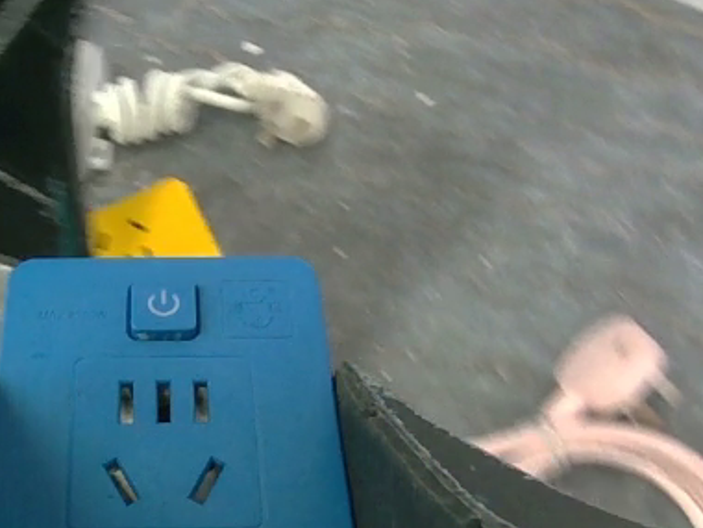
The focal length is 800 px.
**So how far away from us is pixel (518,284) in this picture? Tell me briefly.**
Measured from the camera, pixel (518,284) is 14.7 in away.

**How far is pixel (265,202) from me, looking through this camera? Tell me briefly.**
The camera is separated from pixel (265,202) by 15.5 in.

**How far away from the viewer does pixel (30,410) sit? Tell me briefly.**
The range from the camera to pixel (30,410) is 4.8 in.

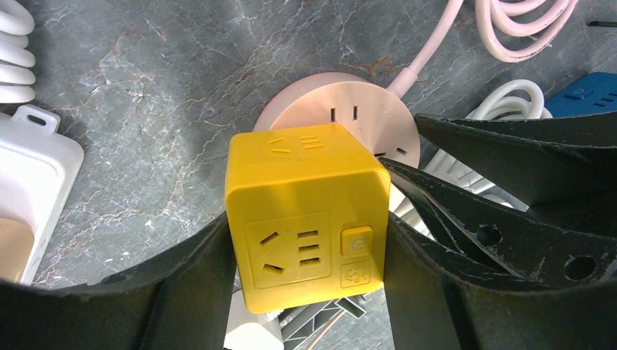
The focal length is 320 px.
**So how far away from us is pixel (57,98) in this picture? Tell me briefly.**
Measured from the camera, pixel (57,98) is 5.9 in away.

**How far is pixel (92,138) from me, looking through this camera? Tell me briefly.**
The camera is separated from pixel (92,138) by 6.4 in.

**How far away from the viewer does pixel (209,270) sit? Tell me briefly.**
The range from the camera to pixel (209,270) is 3.8 in.

